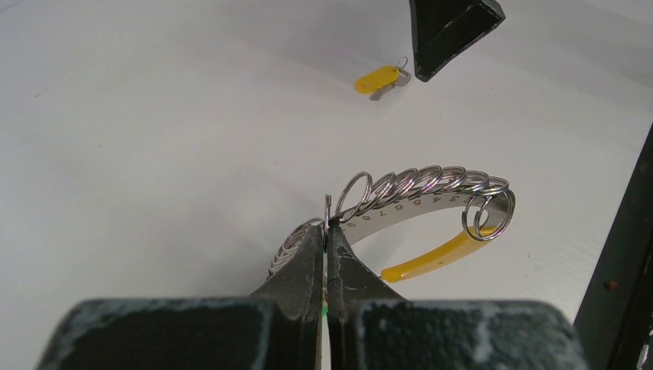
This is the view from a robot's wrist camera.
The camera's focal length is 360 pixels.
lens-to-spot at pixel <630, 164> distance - 306 millimetres
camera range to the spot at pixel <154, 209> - 300 millimetres
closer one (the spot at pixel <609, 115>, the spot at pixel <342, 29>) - the spot at pixel <609, 115>
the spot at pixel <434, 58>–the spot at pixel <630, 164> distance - 199 millimetres
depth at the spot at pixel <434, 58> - 276 millimetres
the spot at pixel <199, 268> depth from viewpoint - 271 millimetres
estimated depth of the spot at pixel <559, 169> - 306 millimetres
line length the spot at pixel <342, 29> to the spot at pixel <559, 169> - 269 millimetres
